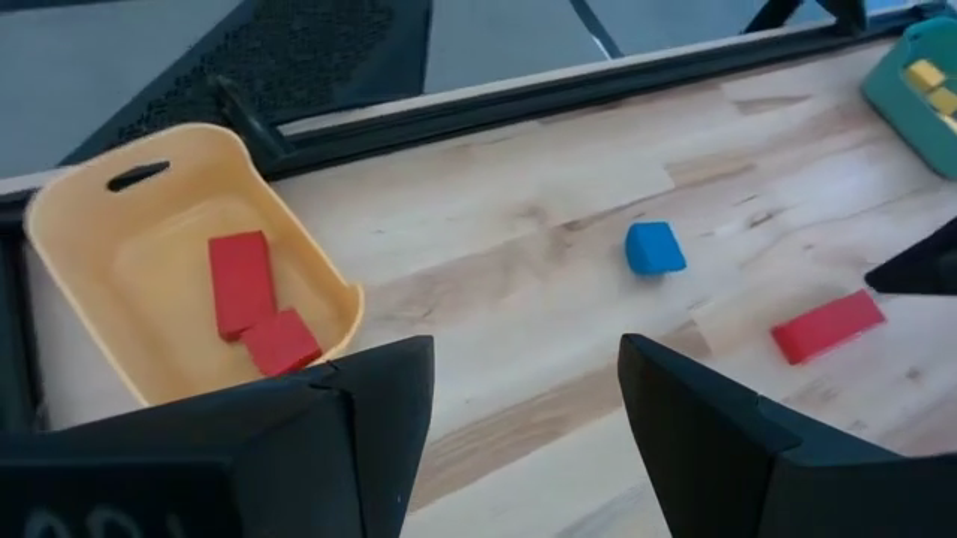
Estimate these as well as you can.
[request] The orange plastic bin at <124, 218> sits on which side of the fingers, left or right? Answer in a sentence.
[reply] Relative to the gripper, the orange plastic bin is on the left.
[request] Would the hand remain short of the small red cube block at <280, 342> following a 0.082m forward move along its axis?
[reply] yes
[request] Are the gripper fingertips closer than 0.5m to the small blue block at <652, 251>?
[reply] yes
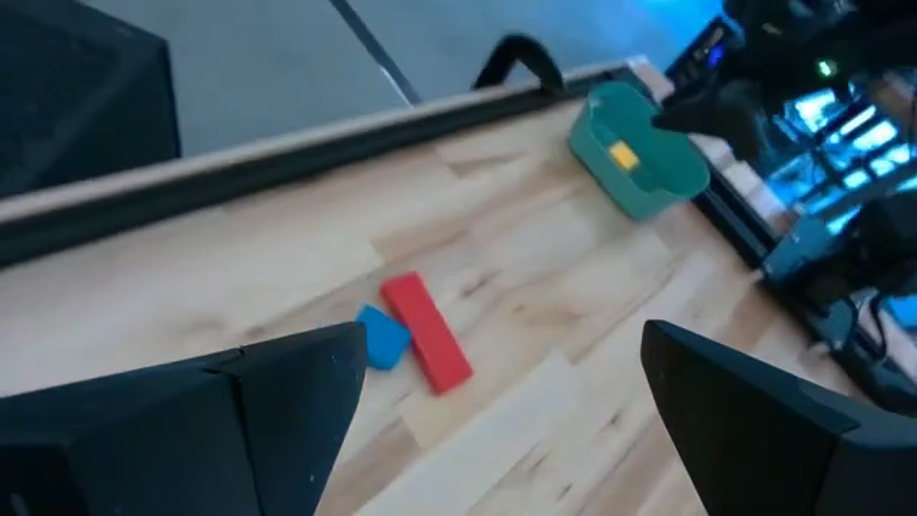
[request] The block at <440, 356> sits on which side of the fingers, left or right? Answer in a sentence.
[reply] Relative to the gripper, the block at <440, 356> is on the left.
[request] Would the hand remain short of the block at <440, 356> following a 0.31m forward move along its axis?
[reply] no
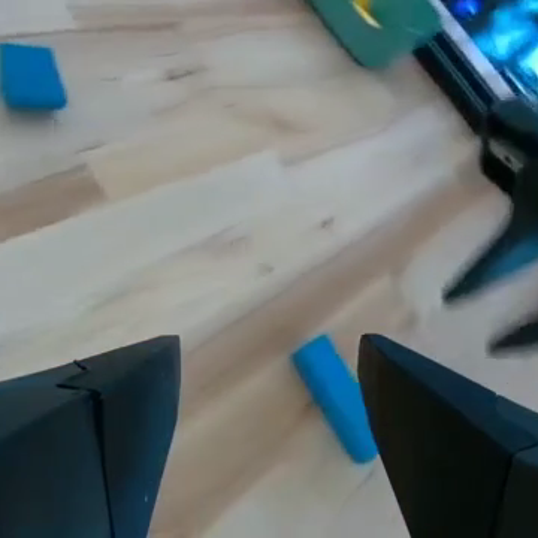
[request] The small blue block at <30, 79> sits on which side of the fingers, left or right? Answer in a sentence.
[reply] Relative to the gripper, the small blue block at <30, 79> is on the left.
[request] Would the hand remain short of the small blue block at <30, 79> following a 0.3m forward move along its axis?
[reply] no
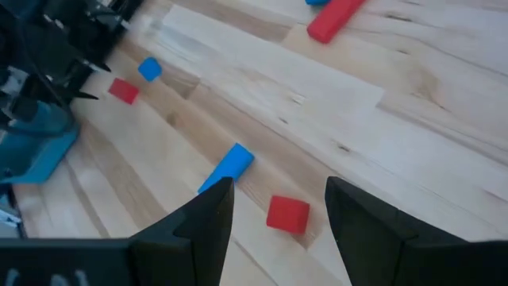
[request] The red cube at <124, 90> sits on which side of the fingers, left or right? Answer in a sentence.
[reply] Relative to the gripper, the red cube at <124, 90> is on the left.
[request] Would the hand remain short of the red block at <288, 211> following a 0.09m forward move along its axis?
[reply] yes
